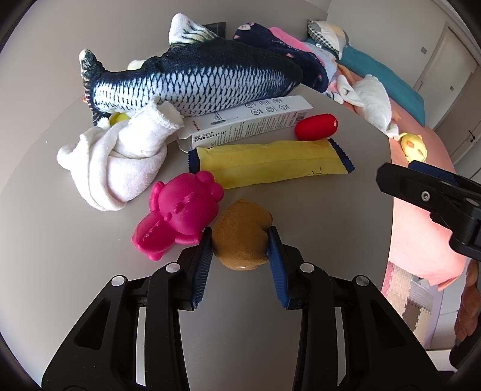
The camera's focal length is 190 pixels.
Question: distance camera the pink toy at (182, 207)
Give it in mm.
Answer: 101 millimetres

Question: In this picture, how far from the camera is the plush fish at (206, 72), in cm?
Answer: 11 centimetres

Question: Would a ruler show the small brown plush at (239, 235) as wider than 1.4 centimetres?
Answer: yep

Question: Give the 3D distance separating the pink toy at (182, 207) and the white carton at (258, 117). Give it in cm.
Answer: 11 centimetres

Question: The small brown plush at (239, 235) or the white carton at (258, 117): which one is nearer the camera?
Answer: the small brown plush

